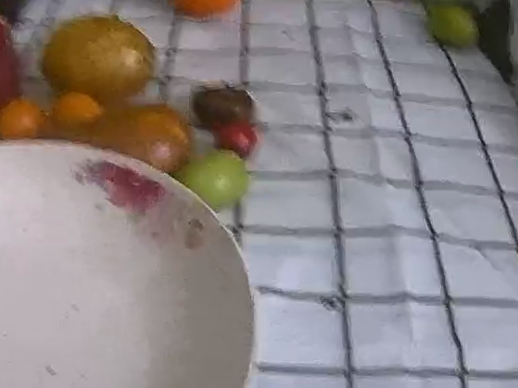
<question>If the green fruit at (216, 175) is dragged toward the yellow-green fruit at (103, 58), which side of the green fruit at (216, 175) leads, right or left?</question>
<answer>left</answer>
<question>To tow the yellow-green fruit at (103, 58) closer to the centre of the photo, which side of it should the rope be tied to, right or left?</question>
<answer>right</answer>
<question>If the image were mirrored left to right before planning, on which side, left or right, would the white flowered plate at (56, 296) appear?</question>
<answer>right</answer>
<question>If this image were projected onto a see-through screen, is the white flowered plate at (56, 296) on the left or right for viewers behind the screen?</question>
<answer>right</answer>
